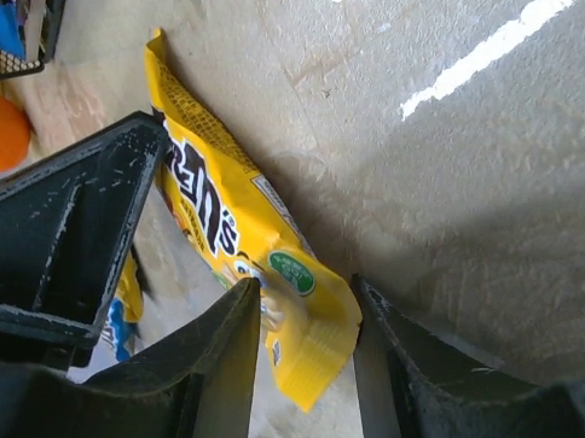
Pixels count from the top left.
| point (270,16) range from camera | 13 centimeters. |
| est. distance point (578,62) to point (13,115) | 48 centimeters. |
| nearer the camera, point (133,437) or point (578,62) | Point (133,437). |
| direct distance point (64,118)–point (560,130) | 35 centimeters. |
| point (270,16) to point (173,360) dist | 9 centimeters. |
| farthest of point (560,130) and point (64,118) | Point (64,118). |
